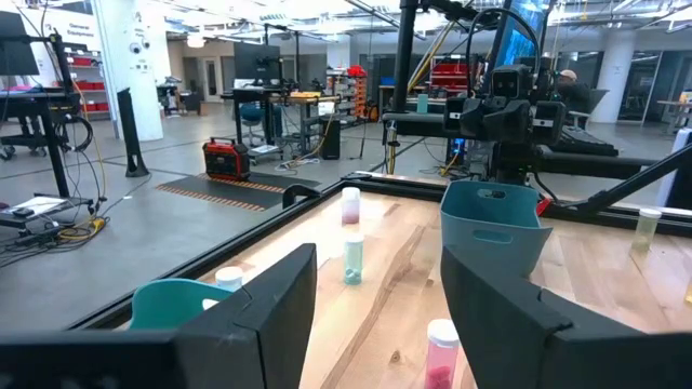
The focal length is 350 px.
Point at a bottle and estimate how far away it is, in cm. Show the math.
Position in the image: (443, 338)
Opposite edges: (427, 353), (456, 354)
Size in pixels = sqrt((456 - 427)**2 + (354 - 353)**2) = 29 px
Actual size ~ 2.4 cm
Depth = focal length * actual size / size in pixels = 350 * 2.4 / 29 = 29.0 cm
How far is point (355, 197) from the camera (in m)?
0.662
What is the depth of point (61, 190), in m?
2.885
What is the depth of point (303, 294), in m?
0.085
